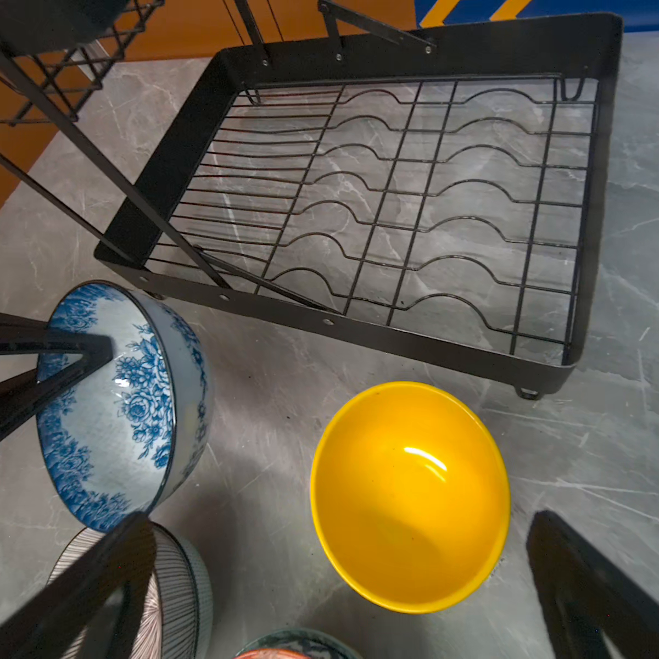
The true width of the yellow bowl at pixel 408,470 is 11.1cm.
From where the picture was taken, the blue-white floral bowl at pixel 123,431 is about 23.1cm away.
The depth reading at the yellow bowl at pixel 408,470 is 25.1cm.
